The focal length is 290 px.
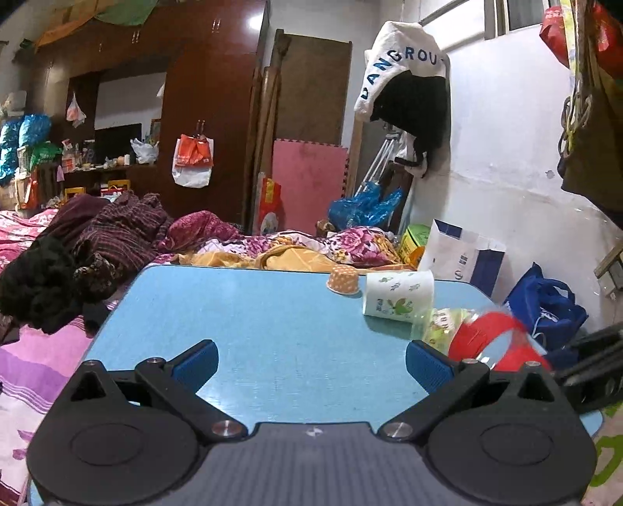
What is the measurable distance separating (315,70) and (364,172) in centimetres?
122.0

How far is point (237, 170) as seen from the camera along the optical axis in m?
2.288

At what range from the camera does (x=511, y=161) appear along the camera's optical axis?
81.0 cm

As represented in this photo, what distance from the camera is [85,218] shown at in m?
0.908

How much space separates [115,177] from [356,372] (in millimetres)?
2900

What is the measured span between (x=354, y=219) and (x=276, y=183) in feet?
4.079

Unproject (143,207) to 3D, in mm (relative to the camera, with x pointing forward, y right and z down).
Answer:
(1135, -766, -318)

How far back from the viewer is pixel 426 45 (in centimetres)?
105.9

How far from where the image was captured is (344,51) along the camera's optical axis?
234.6 centimetres

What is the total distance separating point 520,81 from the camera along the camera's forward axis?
0.676 meters

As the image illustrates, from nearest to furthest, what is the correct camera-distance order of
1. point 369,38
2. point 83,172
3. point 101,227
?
point 101,227
point 83,172
point 369,38

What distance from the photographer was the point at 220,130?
2.121 metres

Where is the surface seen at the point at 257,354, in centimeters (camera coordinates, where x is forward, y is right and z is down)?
(27.3, -5.2, 7.4)

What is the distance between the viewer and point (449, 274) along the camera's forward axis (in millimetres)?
861

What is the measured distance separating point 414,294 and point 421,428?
0.931 ft

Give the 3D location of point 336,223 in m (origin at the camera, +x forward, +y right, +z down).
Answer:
(1.695, 0.144, -0.318)

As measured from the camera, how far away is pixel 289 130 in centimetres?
263.7

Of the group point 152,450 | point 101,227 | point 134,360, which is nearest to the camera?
point 152,450

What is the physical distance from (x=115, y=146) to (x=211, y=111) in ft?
3.796

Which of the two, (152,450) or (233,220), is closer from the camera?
(152,450)

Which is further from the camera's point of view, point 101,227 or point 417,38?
point 417,38

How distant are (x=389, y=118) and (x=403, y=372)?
4.182ft

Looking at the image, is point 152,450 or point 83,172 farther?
point 83,172
